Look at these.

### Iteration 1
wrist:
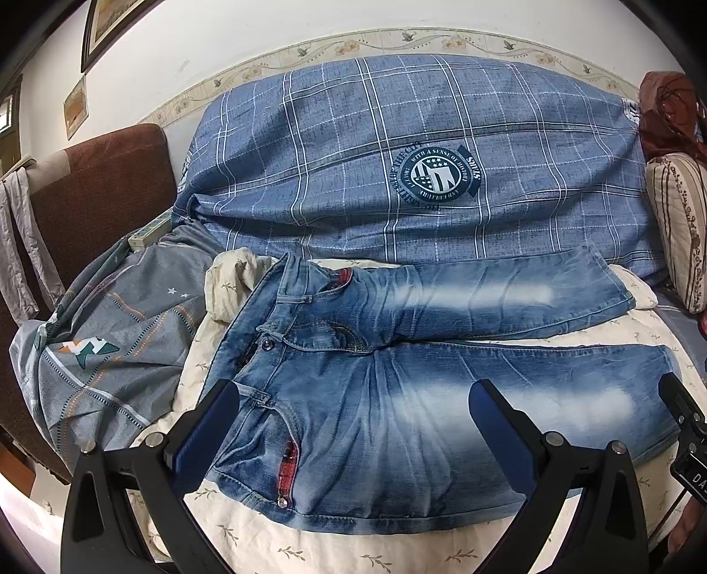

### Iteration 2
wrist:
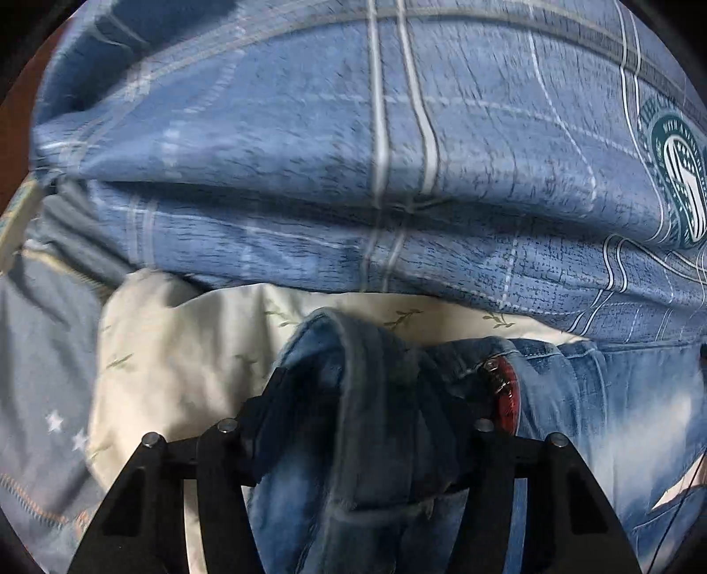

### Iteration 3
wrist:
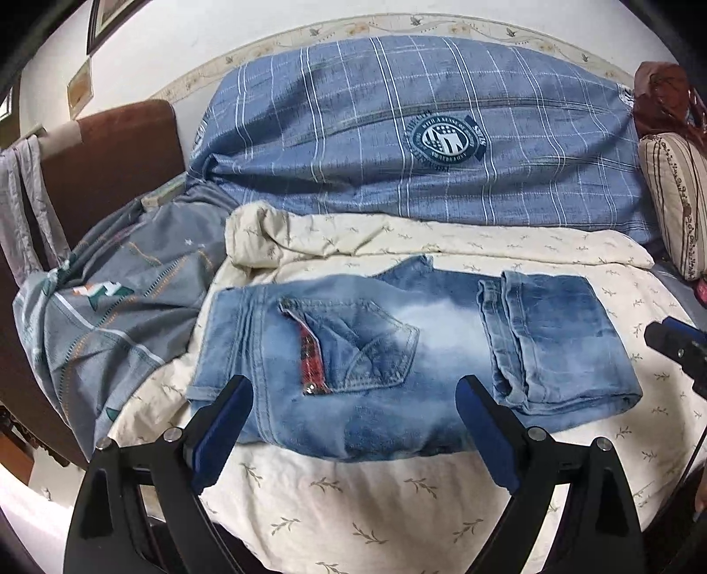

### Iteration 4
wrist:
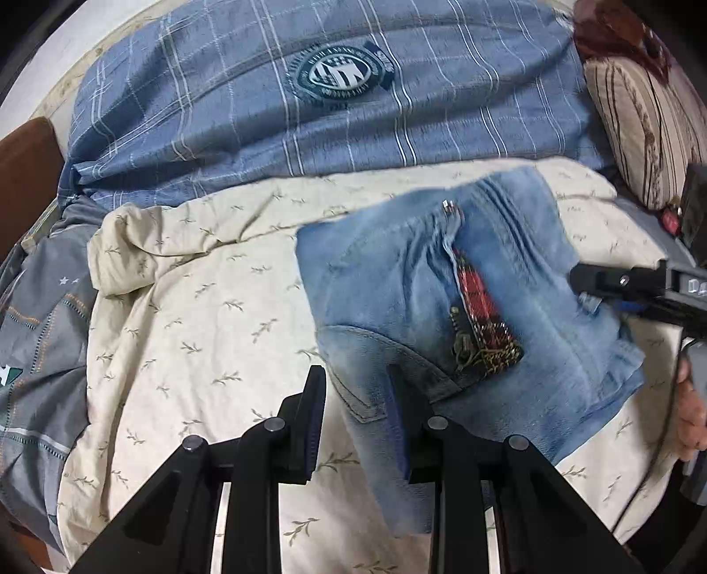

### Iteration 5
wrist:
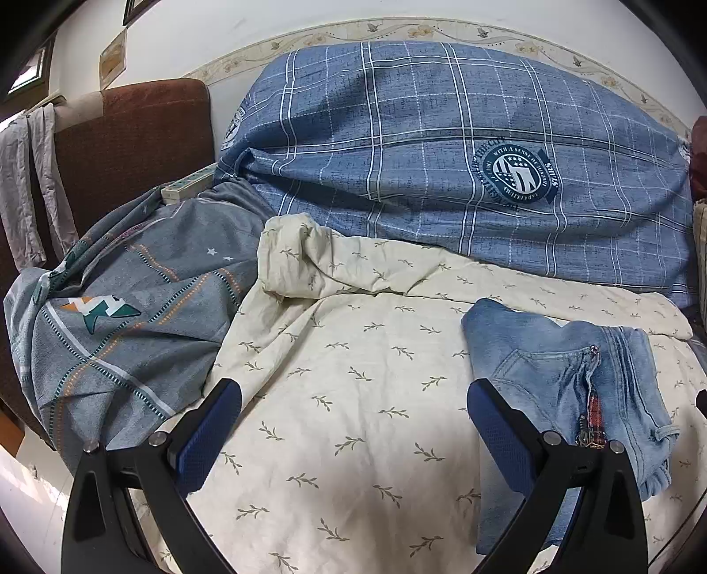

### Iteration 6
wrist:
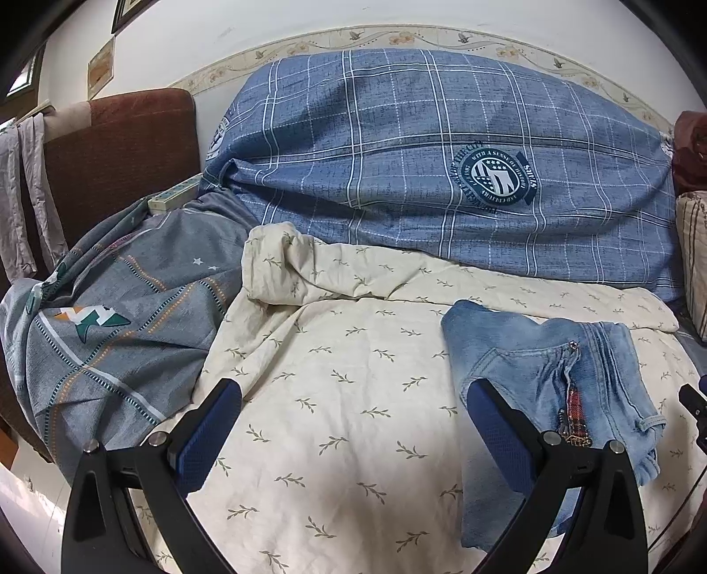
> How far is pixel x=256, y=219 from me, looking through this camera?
45.0 cm
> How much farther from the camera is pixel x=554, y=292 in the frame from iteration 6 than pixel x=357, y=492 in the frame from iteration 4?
22.1 cm
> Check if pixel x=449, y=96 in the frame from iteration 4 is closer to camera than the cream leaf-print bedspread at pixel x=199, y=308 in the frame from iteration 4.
no
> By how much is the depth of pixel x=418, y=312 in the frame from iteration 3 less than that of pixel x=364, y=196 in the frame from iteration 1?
13.8 cm
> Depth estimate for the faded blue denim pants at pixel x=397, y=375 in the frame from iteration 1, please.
28.3 cm
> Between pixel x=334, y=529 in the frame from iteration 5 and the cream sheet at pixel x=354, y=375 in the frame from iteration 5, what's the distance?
15.0 cm
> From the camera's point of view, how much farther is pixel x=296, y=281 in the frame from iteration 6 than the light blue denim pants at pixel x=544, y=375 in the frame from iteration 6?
17.8 cm
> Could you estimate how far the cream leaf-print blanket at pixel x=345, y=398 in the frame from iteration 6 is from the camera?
25.3 cm
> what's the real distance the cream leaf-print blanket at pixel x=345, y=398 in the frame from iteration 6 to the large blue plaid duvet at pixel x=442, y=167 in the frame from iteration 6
38.4 cm
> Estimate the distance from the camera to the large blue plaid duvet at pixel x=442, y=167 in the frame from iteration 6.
39.6 cm
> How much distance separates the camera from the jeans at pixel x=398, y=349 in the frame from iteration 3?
24.1 cm
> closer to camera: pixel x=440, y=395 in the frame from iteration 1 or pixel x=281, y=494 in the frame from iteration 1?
pixel x=281, y=494 in the frame from iteration 1
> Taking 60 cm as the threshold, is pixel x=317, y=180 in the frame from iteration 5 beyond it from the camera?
no
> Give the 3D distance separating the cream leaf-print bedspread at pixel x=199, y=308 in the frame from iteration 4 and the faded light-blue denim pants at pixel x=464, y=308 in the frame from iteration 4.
23.9 cm
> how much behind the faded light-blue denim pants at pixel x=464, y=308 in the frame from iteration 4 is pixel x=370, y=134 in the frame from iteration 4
19.6 cm
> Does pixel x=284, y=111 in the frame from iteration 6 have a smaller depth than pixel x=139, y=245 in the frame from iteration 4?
no
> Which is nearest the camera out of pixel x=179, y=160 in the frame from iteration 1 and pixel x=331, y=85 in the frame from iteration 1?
pixel x=331, y=85 in the frame from iteration 1
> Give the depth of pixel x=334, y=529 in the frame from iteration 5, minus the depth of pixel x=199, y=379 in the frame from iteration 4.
-3.8 cm
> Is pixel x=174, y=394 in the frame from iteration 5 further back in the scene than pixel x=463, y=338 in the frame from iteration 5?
no
